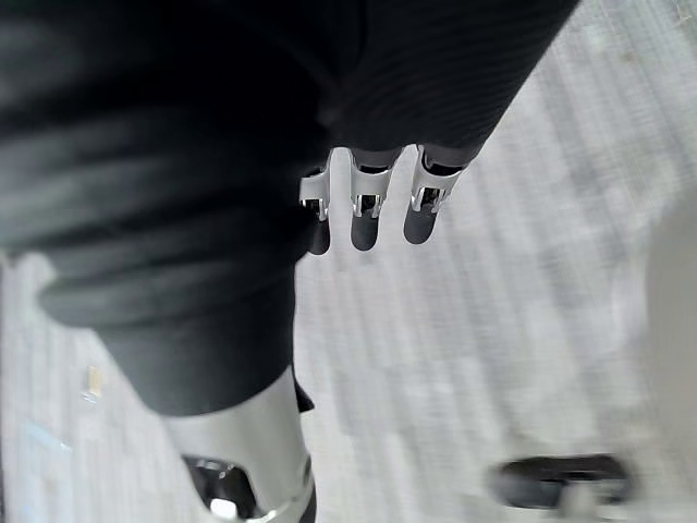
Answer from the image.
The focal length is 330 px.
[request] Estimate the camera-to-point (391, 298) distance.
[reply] 0.678 m
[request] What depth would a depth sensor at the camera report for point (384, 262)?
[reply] 0.689 m
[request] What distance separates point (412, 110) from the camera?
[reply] 0.079 m
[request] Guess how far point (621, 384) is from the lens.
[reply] 0.476 m
